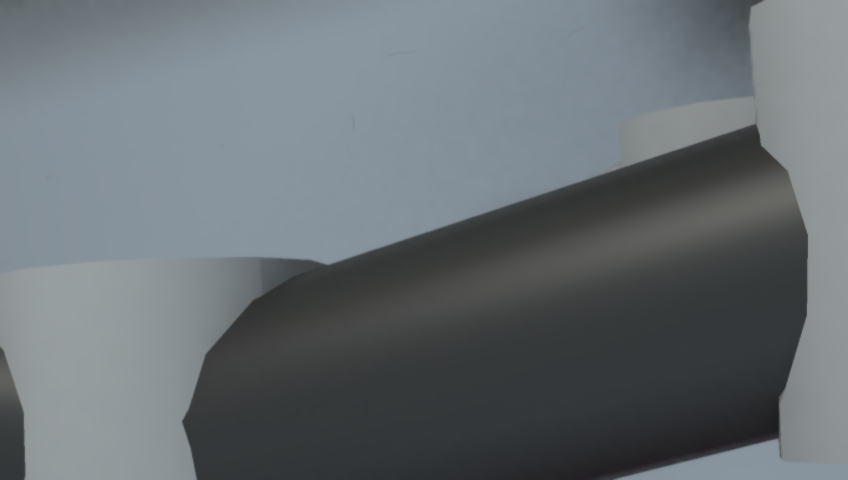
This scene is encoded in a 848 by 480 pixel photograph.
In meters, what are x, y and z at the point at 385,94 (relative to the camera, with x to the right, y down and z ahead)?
(-0.018, -0.069, 0.790)

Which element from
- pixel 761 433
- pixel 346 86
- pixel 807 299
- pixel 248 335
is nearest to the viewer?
pixel 807 299

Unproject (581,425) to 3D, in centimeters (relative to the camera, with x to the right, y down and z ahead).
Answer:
(4.1, 4.9, 43.6)

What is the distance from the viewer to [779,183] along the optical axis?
0.412 m

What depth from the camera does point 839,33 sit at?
1.298ft

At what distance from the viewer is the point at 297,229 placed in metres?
0.782

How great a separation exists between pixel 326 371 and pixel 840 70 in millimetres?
160

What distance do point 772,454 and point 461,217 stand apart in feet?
0.602

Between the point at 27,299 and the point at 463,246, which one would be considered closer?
the point at 463,246

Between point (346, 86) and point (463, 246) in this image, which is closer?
point (463, 246)

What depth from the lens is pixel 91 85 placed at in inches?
30.86

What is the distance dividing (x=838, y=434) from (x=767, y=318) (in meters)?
0.033

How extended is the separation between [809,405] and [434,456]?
104 millimetres

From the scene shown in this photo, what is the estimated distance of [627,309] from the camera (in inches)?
16.63

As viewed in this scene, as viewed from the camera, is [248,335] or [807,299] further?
[248,335]

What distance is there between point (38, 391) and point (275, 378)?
0.074 metres

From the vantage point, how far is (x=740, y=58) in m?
0.799

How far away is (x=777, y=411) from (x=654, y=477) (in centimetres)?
36.1

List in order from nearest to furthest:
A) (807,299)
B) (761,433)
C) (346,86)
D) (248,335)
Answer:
(807,299)
(761,433)
(248,335)
(346,86)

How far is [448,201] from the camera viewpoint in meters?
0.786

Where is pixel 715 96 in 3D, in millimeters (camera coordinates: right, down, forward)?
(139, -69, 797)

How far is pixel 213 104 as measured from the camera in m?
0.786

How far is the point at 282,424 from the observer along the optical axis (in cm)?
46.5
